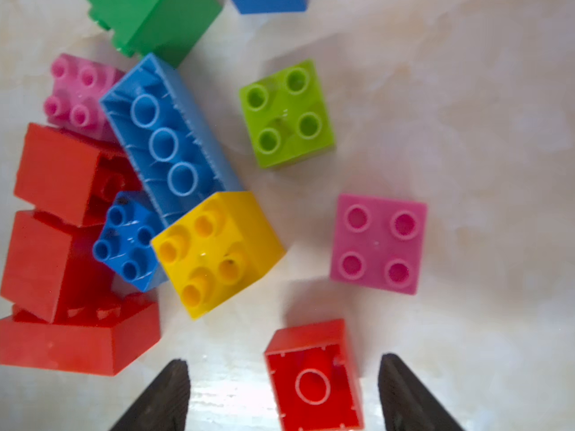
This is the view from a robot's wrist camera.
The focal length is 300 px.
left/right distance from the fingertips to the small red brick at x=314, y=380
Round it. Looks like 0.01m right.
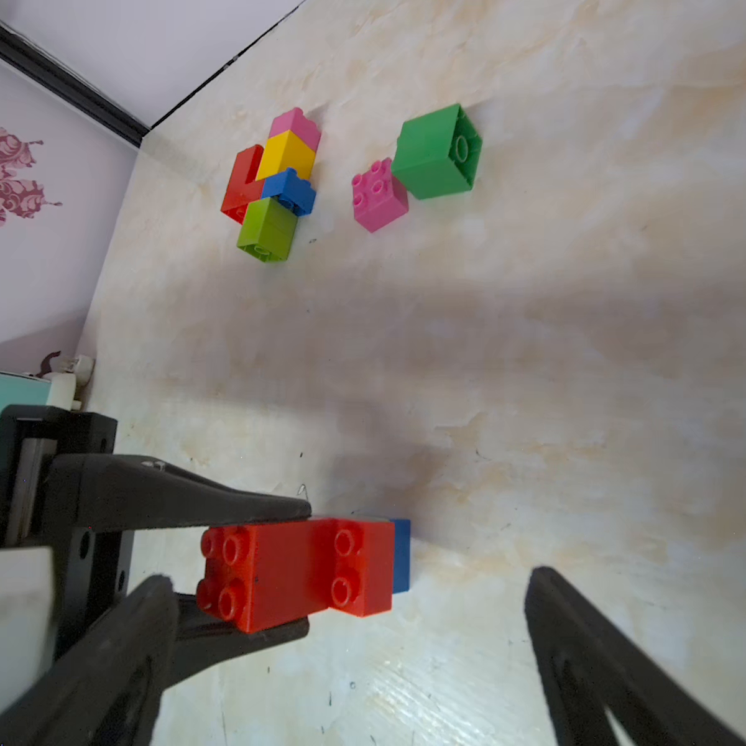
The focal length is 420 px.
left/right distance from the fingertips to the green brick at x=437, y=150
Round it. Looks like 0.05m right.
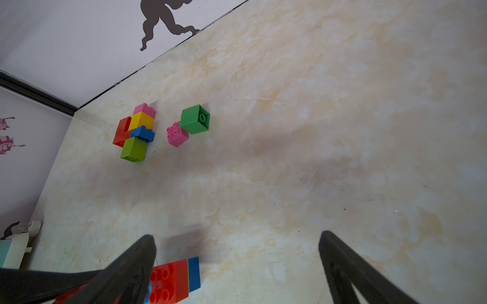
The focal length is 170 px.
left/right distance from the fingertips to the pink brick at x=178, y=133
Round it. Looks like 0.11m left.
